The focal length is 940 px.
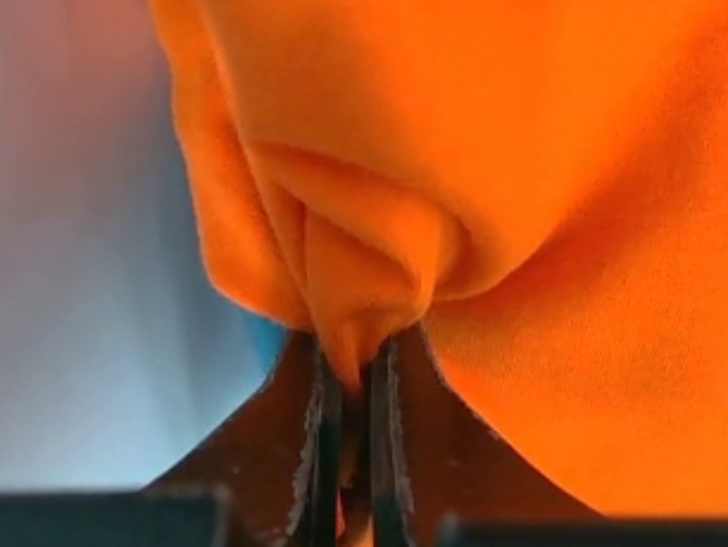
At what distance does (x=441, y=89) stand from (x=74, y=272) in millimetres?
70

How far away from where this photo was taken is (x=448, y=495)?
7.9 centimetres

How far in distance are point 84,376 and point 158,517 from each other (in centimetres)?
14.1

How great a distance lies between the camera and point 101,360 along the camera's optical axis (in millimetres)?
173

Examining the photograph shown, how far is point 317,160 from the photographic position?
13.1cm

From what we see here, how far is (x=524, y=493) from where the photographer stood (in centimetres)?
8.1

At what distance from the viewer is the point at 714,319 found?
0.166m

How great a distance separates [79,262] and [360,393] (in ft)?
0.235

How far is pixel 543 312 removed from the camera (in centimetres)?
16.2

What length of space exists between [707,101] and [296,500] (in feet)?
0.357

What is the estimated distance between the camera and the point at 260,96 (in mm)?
128

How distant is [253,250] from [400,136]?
2.8cm

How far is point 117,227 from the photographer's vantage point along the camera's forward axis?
0.169 meters

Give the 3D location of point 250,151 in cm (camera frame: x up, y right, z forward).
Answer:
(1.7, -1.6, 13.0)

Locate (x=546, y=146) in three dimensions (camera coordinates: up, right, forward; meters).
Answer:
(0.021, 0.029, 0.149)

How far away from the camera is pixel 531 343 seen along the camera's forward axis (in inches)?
6.43

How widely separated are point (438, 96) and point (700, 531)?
10.6 cm

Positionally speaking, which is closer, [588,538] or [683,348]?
[588,538]

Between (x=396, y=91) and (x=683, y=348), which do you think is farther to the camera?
(x=683, y=348)

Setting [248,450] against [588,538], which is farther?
[248,450]

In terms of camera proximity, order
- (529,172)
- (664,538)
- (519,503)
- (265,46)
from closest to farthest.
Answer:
(664,538) < (519,503) < (265,46) < (529,172)

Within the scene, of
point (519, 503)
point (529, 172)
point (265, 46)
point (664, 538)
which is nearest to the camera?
point (664, 538)

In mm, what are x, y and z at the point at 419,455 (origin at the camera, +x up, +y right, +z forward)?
(-17, 5, 89)
